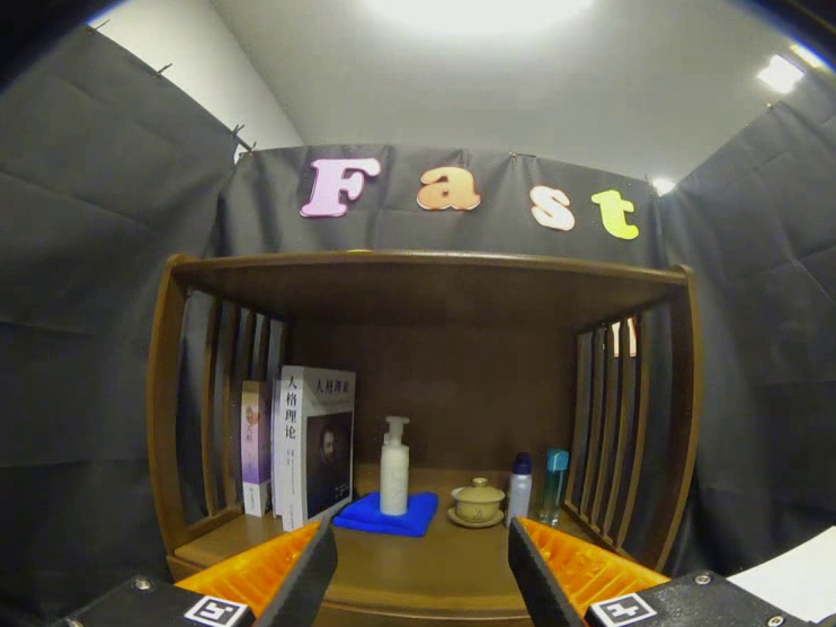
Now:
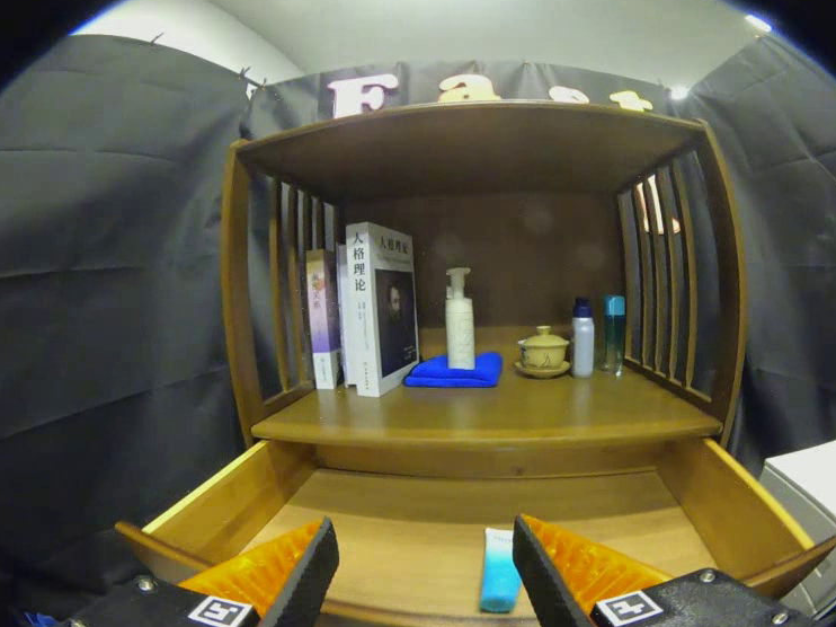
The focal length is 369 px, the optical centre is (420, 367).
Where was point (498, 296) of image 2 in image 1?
[440, 436]
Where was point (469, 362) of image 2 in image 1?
[400, 508]
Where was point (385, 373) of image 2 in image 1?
[312, 515]
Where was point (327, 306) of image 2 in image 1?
[259, 439]
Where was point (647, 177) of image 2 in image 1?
[611, 324]
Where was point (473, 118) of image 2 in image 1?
[431, 269]
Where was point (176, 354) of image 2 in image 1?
[117, 433]
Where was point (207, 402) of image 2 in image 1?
[143, 484]
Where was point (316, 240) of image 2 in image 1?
[256, 364]
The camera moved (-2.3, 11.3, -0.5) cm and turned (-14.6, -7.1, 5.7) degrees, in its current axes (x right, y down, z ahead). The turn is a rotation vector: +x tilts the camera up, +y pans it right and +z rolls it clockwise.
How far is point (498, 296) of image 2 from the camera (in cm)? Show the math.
Match in image 1: (440, 436)
Lens distortion: too large to triangulate
Estimated depth ≈ 64.9 cm
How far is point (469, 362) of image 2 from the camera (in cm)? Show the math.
Match in image 1: (400, 508)
Lens distortion: too large to triangulate
Estimated depth ≈ 57.9 cm
